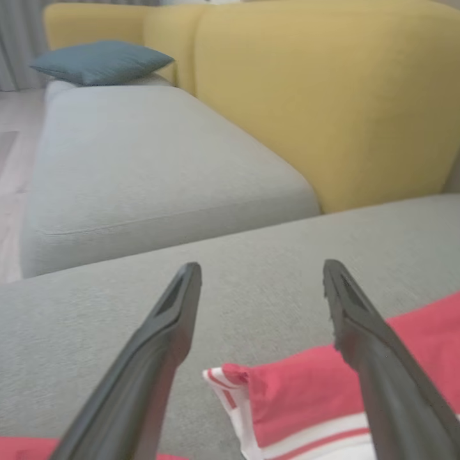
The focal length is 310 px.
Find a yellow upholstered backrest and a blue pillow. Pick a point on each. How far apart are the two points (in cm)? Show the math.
Yellow upholstered backrest: pixel (337, 96), depth ≈ 61.4 cm
Blue pillow: pixel (100, 61), depth ≈ 131.8 cm
Offset across the image ≈ 97.8 cm
Depth offset = 131.8 - 61.4 = 70.4 cm
Straight-line distance = √(offset across the image² + depth offset²) = √(97.8² + 70.4²) = 120.5 cm
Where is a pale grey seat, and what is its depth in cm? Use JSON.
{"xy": [139, 159], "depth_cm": 63.0}
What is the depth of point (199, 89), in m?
1.36
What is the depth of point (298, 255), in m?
0.39
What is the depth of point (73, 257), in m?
0.48
